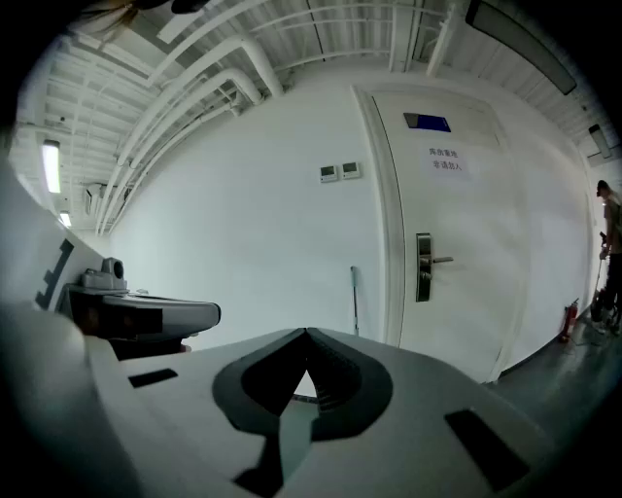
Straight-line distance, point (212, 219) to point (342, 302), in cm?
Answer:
100.3 centimeters.
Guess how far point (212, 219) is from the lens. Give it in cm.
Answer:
91.1 centimeters.
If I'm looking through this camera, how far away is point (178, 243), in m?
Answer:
1.026 meters.
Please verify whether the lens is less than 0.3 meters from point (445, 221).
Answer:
No.
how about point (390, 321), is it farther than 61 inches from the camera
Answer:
No.
